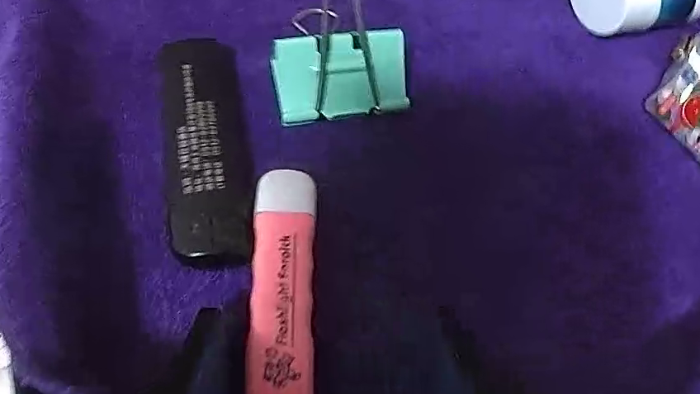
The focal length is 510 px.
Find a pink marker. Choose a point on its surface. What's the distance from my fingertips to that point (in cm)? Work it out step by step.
Where the fingertips would meet: at (327, 325), depth ≈ 13.1 cm
Pink marker: at (282, 331), depth ≈ 11.9 cm
Forward = object depth - fingertip depth = 11.9 - 13.1 = -1.2 cm
Right of the fingertips ≈ -1.1 cm
Down from the fingertips ≈ -0.1 cm
Distance = √(forward² + right² + down²) = √((-1.2)² + (-1.1)² + (-0.1)²) = 1.6 cm
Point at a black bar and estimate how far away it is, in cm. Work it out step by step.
Position in the image: (203, 147)
Opposite edges: (164, 154), (247, 150)
Size in the image = √((247 - 164)² + (154 - 150)²) = 83 px
True size ≈ 2.5 cm
Distance = focal length × true size / size in the image = 510 × 2.5 / 83 = 15.4 cm
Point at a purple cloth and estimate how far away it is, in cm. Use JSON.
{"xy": [500, 197], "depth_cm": 15.4}
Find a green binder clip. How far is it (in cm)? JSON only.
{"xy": [341, 80], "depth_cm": 15.7}
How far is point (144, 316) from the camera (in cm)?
12.8
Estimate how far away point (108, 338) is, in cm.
11.4
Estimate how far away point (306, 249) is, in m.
0.131
